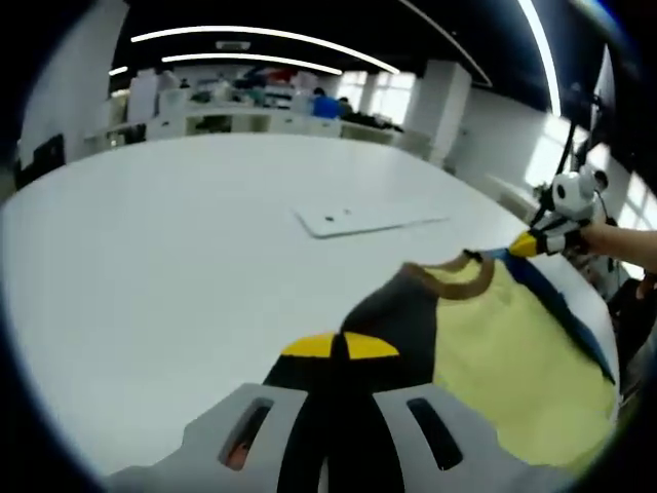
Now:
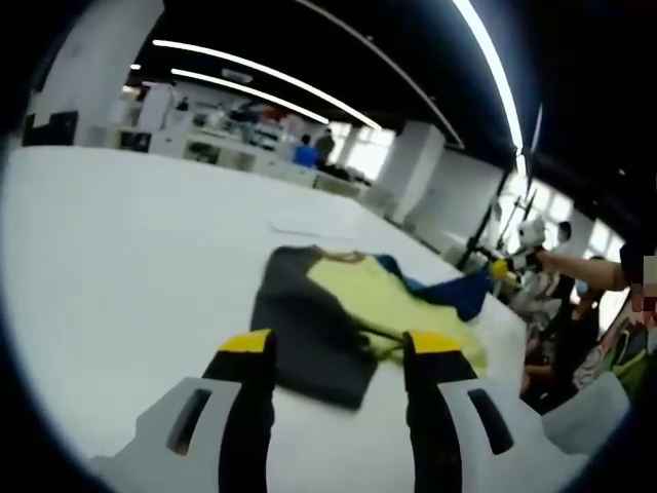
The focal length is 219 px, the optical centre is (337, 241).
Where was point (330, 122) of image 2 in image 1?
[343, 73]
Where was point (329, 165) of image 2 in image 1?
[353, 115]
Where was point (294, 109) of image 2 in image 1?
[302, 65]
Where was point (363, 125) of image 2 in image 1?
[381, 71]
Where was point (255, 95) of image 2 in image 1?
[258, 59]
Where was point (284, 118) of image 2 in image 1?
[294, 76]
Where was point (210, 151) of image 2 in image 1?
[222, 124]
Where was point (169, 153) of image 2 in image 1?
[170, 135]
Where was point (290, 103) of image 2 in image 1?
[297, 60]
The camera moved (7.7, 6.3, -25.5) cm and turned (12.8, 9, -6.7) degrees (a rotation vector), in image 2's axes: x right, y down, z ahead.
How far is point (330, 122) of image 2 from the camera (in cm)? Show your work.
In image 1: (343, 73)
Lens distortion: too large to triangulate
Depth ≈ 611.2 cm
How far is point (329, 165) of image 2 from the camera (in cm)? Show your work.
In image 1: (353, 115)
Lens distortion: too large to triangulate
Depth ≈ 280.5 cm
